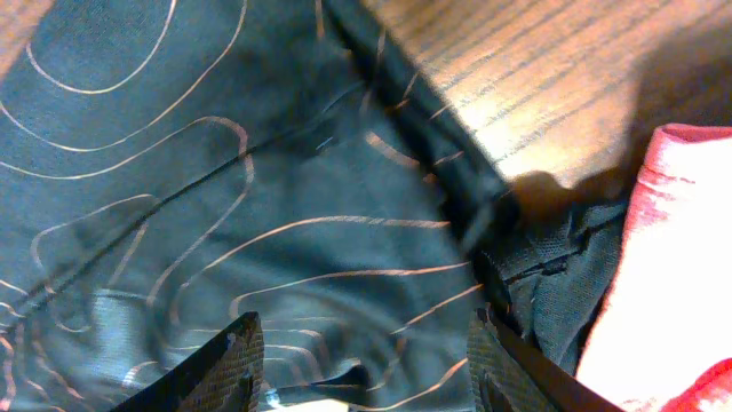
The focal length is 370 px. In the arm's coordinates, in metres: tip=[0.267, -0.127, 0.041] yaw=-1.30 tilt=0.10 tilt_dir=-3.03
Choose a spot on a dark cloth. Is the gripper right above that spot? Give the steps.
Dark cloth: pixel (245, 172)
Where the gripper would land: (365, 232)
Offset right in the image ≈ -0.042 m
Offset up in the image ≈ 0.022 m
Image right, in the arm's axes = (cos(yaw), sin(yaw)) = (cos(-1.30), sin(-1.30)) = (0.267, -0.964)
Image up, in the arm's axes = (-sin(yaw), cos(yaw)) = (0.964, 0.267)
Move = offset right × image right + offset up × image up = -0.042 × (0.267, -0.964) + 0.022 × (0.964, 0.267) = (0.010, 0.046) m
New position = tip + move = (0.267, -0.127) + (0.010, 0.046) = (0.277, -0.081) m
Distance to move = √(0.010² + 0.046²) = 0.047 m
Lined up (within 0.02 m)? 0.047 ≥ 0.02, so no
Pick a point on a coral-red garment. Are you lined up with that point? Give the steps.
Coral-red garment: pixel (659, 341)
Where the gripper would land: (365, 232)
Offset right in the image ≈ 0.119 m
Offset up in the image ≈ -0.045 m
Image right, in the arm's axes = (cos(yaw), sin(yaw)) = (cos(-1.30), sin(-1.30)) = (0.267, -0.964)
Image up, in the arm's axes = (-sin(yaw), cos(yaw)) = (0.964, 0.267)
Move = offset right × image right + offset up × image up = 0.119 × (0.267, -0.964) + (-0.045) × (0.964, 0.267) = (-0.012, -0.127) m
New position = tip + move = (0.267, -0.127) + (-0.012, -0.127) = (0.255, -0.254) m
Distance to move = √((-0.012)² + (-0.127)²) = 0.128 m
Lined up (within 0.02 m)? 0.128 ≥ 0.02, so no
